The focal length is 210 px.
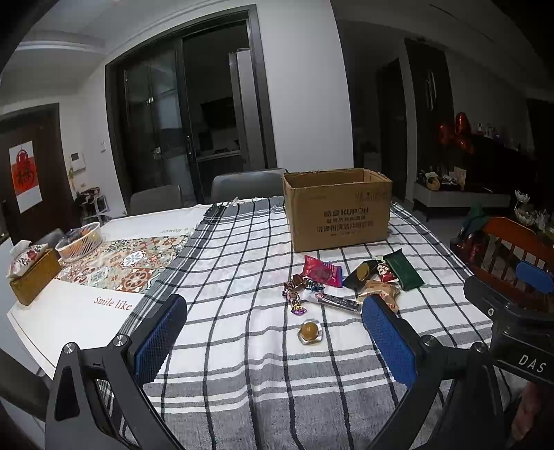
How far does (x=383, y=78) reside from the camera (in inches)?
91.38

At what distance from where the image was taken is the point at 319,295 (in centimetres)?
32.6

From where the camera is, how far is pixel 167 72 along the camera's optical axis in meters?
1.277

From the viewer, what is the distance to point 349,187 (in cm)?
40.6

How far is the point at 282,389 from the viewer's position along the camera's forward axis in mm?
206

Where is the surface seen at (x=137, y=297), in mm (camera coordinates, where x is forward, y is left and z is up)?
(385, 302, -136)

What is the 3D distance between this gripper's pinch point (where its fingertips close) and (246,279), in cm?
29.3

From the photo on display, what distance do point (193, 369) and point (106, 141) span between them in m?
2.258

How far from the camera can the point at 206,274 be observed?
44.3 cm

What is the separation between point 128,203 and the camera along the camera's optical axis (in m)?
1.797

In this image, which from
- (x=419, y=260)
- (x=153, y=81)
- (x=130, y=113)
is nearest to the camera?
(x=419, y=260)

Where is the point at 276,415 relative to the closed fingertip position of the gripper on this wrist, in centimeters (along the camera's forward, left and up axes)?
(4.4, -0.2, -16.6)

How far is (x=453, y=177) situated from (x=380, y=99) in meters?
1.830

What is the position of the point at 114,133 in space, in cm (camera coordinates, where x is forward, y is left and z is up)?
(144.6, 155.4, 98.5)

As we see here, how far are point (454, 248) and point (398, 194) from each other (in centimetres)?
273.4

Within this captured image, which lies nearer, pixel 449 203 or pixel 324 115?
pixel 324 115

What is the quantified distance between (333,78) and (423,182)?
5.406 ft

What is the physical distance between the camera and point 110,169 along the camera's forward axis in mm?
1591

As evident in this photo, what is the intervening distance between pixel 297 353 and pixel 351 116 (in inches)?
62.98

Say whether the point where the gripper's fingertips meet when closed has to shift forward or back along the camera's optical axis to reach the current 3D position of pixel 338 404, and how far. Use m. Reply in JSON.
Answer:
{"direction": "forward", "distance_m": 0.046}

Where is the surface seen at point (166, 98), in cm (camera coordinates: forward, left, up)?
(140.1, 94.6, 119.5)

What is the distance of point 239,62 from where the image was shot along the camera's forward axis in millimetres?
1323

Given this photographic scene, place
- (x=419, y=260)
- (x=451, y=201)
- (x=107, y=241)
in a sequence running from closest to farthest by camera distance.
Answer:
(x=419, y=260)
(x=107, y=241)
(x=451, y=201)

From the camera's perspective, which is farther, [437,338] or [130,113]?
[130,113]

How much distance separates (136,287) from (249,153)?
1.565m

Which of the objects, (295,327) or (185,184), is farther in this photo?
(185,184)

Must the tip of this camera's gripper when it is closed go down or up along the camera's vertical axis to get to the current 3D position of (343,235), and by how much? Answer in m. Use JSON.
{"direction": "up", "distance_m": 0.034}
